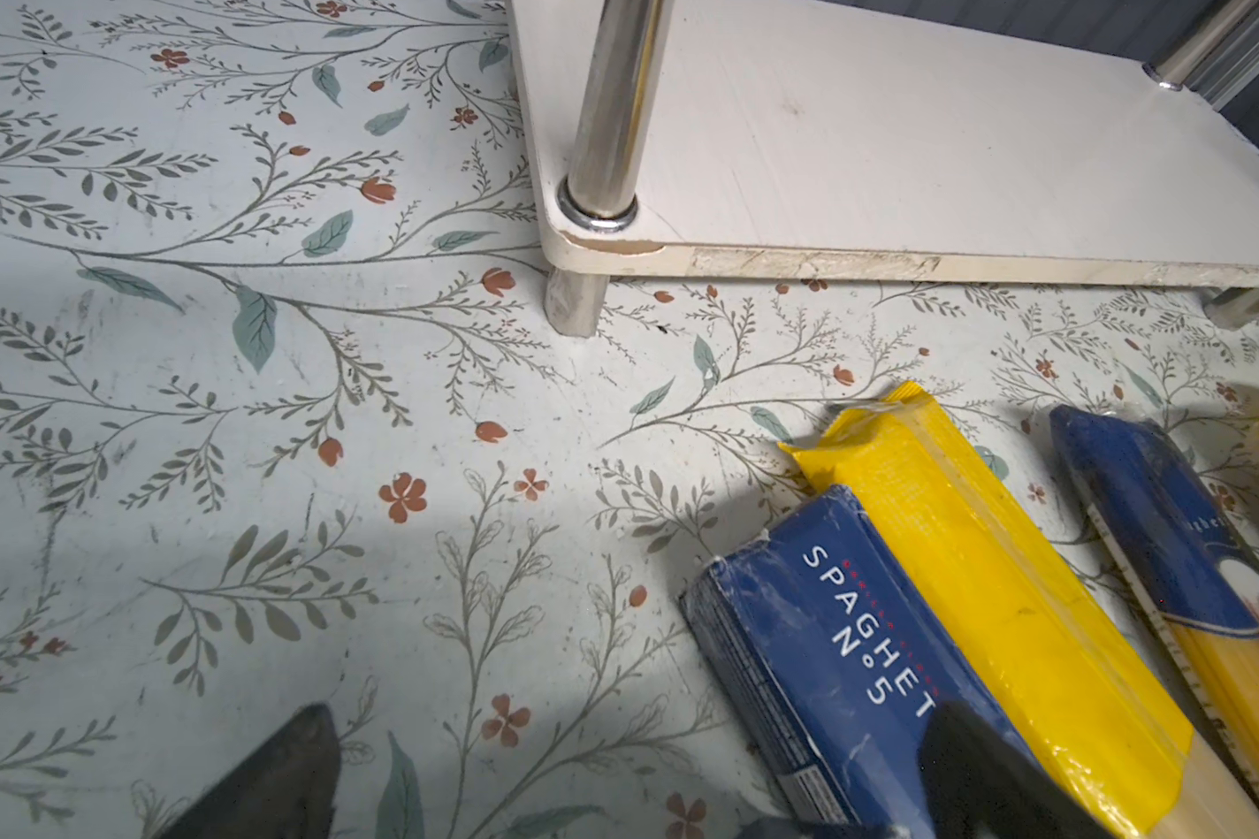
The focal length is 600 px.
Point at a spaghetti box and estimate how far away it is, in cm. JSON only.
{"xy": [833, 654], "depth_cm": 18.0}
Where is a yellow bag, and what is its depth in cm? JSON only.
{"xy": [1110, 736], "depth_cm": 20.3}
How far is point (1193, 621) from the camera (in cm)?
24.1
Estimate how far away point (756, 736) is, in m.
0.192
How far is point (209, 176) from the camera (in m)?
0.267
